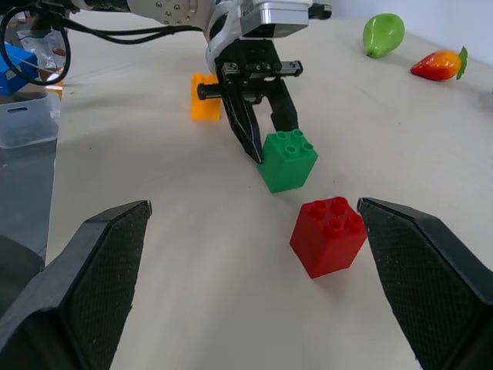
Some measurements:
[request] In the camera's frame, what displacement brings the green cube located at (290, 157) to where the red cube located at (329, 234) is? Give left/right, up/down and forward/back.
1) 0.01 metres to the right, 0.05 metres down, 0.06 metres back 2) 0.01 metres to the right, 0.05 metres up, 0.06 metres back
[reply] 1)
[request] Given that the green pear won't move, must the green cube located at (290, 157) go left or right to reach it?
1) right 2) left
[reply] 1)
[request] Based on the photo, is the green cube located at (290, 157) narrow enough to grip with fingers that open to 0.1 metres?
1) Yes 2) No
[reply] 1)
[request] Is the green cube located at (290, 157) closer to the camera or farther from it than the green pear?
1) farther 2) closer
[reply] 2)
[request] Which vertical direction in the image is the green pear from the red cube located at (329, 234)? Select up or down.
1) down 2) up
[reply] 2)
